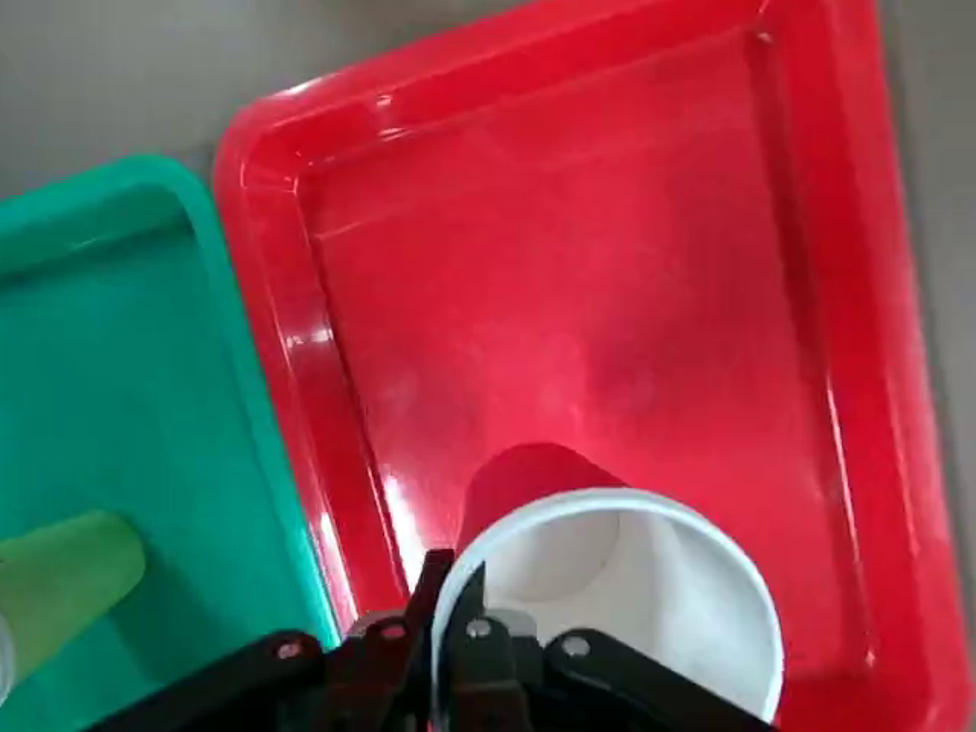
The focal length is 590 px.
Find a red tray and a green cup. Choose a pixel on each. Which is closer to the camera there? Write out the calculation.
Red tray: pixel (601, 227), depth ≈ 25.6 cm
Green cup: pixel (69, 571), depth ≈ 28.6 cm
Compare the depths: 25.6 < 28.6
Closer: red tray
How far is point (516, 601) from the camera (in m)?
0.193
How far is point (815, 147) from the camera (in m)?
0.224
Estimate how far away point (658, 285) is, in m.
0.256
